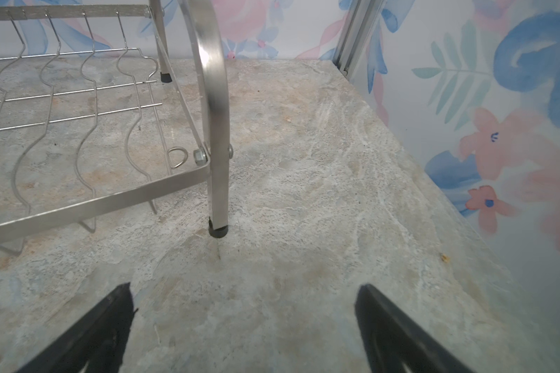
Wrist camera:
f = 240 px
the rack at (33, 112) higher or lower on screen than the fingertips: higher
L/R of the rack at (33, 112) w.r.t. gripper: left
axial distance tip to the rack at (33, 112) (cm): 20.0
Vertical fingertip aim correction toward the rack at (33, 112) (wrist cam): up
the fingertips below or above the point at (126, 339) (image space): above
